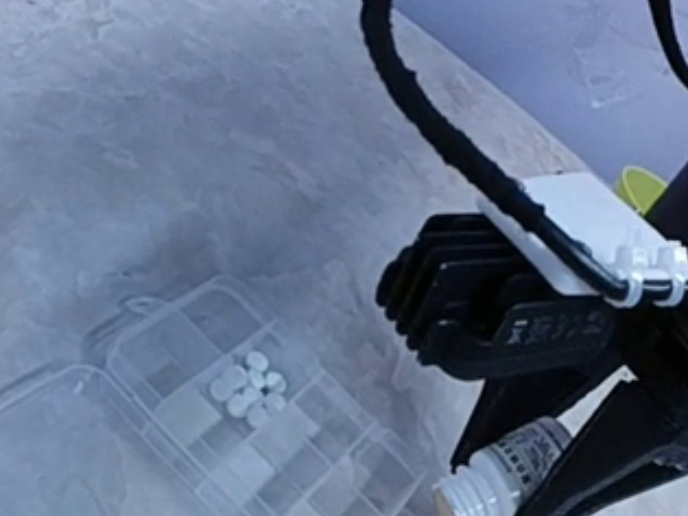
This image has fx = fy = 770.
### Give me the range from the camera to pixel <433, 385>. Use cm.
32.5 cm.

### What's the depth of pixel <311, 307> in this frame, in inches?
12.5 in.

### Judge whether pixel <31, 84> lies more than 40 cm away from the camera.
No.

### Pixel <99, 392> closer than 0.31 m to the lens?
Yes.

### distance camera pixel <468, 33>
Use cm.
70.6 cm.

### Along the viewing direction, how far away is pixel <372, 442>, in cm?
28.3 cm.

